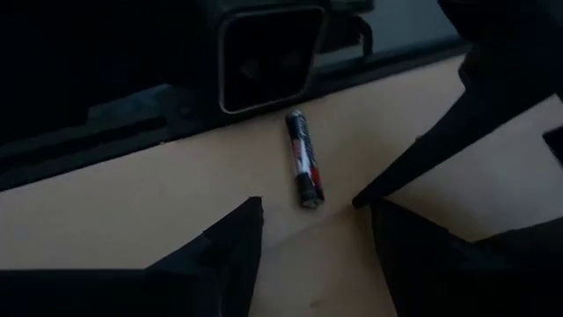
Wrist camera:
<question>Depth of the spot at pixel (204, 184) from the viewer (cm)? Round it.</question>
<answer>About 11 cm.</answer>
<question>The spot at pixel (546, 237): less than 4.5 cm from camera? Yes or no?</question>
<answer>No.</answer>
<question>Estimate the distance between the camera and the spot at pixel (262, 189). Report lengths in cm. Round it.</question>
<answer>About 11 cm.</answer>
<question>When you look at this picture and think about how far things are from the camera, which would you say is nearer, the spot at pixel (265, 129) or the spot at pixel (154, 192)?</question>
<answer>The spot at pixel (154, 192).</answer>
<question>Is the spot at pixel (442, 207) farther from the camera than the spot at pixel (116, 173), or is it the other way around?</question>
<answer>The spot at pixel (442, 207).</answer>
<question>Please give distance of the spot at pixel (204, 184) from the spot at pixel (154, 192). Report lengths in cm. Round it.</question>
<answer>About 2 cm.</answer>
<question>I'd like to know the distance between the spot at pixel (116, 173) and the spot at pixel (442, 207). Report lengths in cm. Round it.</question>
<answer>About 14 cm.</answer>
